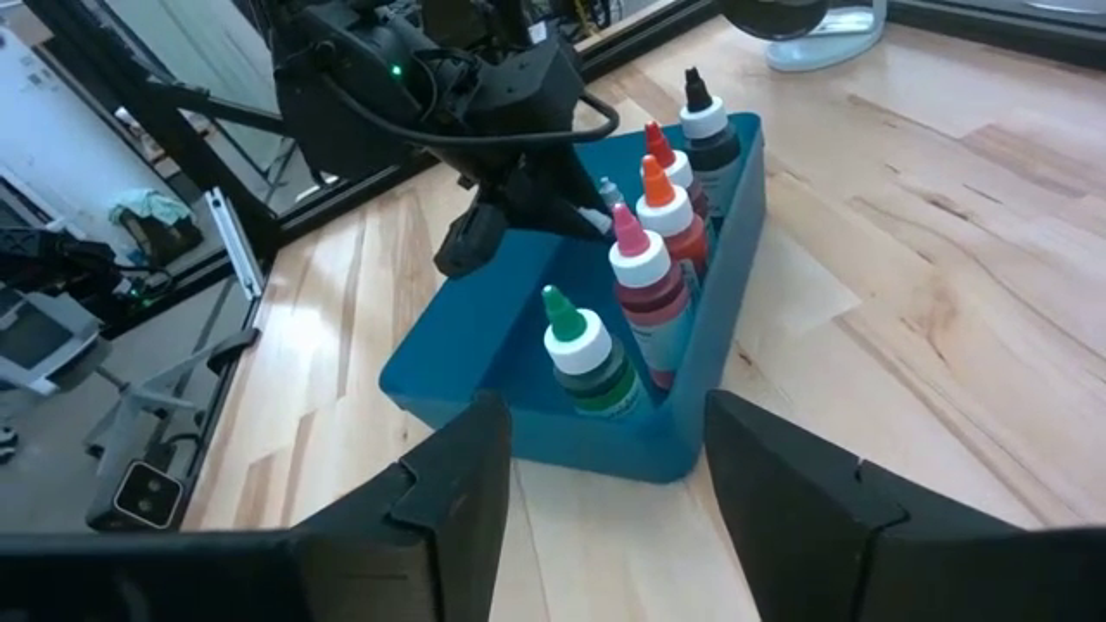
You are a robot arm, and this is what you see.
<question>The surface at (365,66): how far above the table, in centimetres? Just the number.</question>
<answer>21.2</answer>
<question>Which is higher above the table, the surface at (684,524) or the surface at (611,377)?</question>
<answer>surface at (611,377)</answer>
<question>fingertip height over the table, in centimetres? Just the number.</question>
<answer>17.7</answer>
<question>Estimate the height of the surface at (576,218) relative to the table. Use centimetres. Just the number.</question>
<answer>5.3</answer>
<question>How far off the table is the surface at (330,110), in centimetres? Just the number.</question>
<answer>20.3</answer>
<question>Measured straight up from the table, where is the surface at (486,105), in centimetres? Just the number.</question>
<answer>15.6</answer>
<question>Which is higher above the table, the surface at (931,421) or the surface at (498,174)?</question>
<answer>surface at (498,174)</answer>
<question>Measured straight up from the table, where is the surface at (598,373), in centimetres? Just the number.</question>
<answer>8.2</answer>
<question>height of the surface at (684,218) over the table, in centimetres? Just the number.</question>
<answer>9.1</answer>
